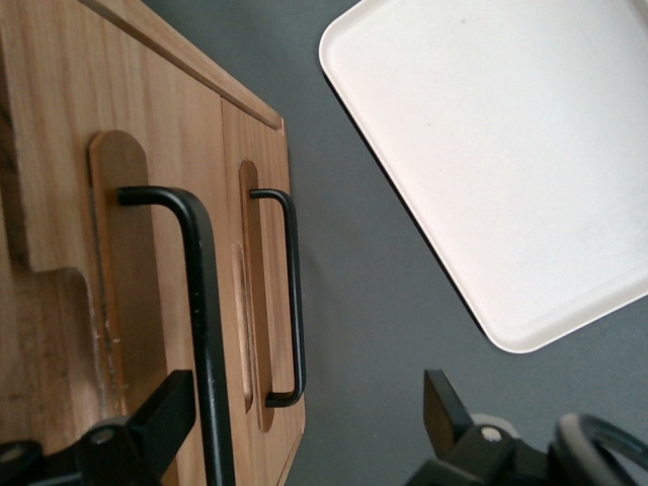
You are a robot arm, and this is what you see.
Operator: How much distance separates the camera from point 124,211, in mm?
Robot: 146
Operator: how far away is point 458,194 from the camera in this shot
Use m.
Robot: 0.387
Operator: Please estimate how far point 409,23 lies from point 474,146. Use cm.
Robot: 13.5
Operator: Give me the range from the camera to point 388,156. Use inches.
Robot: 15.5
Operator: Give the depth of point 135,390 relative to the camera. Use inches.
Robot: 5.8
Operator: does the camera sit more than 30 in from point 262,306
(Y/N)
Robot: N.
